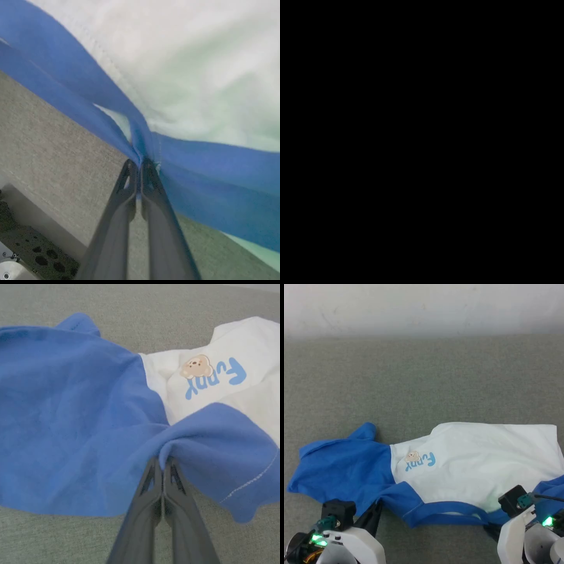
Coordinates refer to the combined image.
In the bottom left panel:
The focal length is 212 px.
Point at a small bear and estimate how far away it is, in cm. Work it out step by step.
Location: (196, 366)
Endpoints: (181, 369), (209, 364)
Size in the image = √((209 - 181)² + (369 - 364)²) = 28 px
Real size ≈ 2.5 cm
Depth = focal length · real size / size in the image = 212 · 2.5 / 28 = 18.9 cm
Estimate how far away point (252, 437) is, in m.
0.119
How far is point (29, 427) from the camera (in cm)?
15.0
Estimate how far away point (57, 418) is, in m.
0.155
